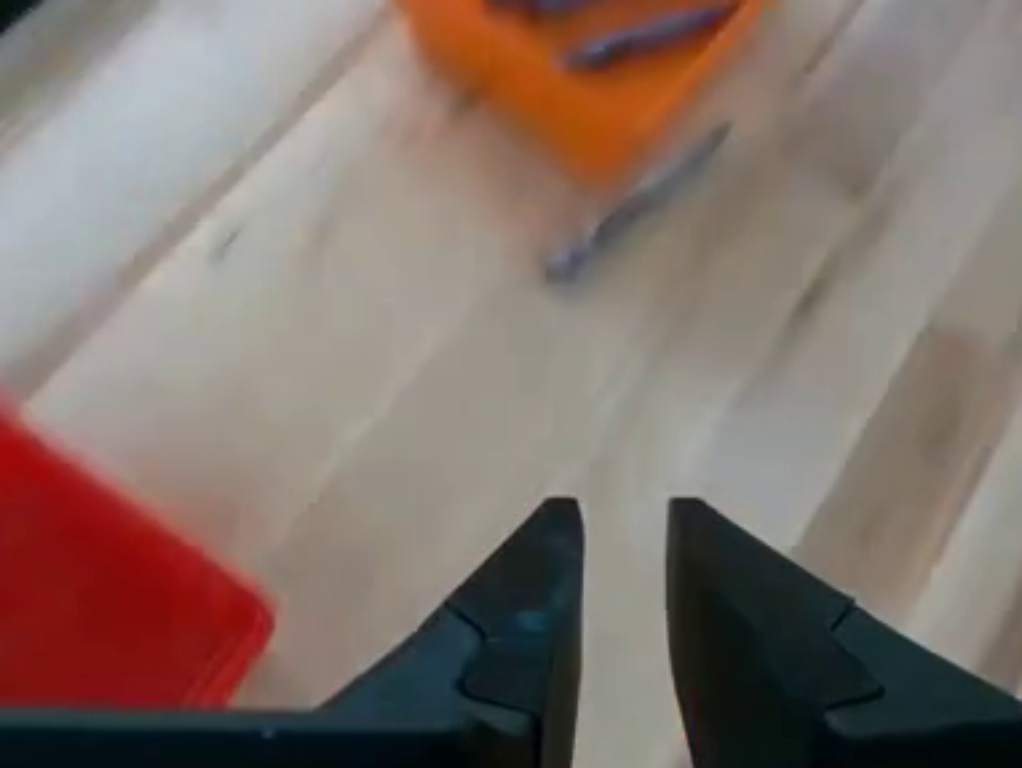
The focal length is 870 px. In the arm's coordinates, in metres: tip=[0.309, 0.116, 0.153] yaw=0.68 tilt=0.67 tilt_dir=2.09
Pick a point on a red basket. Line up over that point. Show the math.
Red basket: pixel (92, 616)
Where the gripper would land: (518, 622)
Offset right in the image ≈ -0.123 m
Offset up in the image ≈ 0.000 m
Image right, in the arm's axes = (cos(yaw), sin(yaw)) = (cos(0.68), sin(0.68)) = (0.778, 0.629)
Image up, in the arm's axes = (-sin(yaw), cos(yaw)) = (-0.629, 0.778)
Move = offset right × image right + offset up × image up = -0.123 × (0.778, 0.629) + 0.000 × (-0.629, 0.778) = (-0.096, -0.077) m
New position = tip + move = (0.309, 0.116) + (-0.096, -0.077) = (0.213, 0.039) m
Length of the move = √((-0.096)² + (-0.077)²) = 0.123 m
Lined up to begin with (within 0.02 m)? 0.123 ≥ 0.02, so no
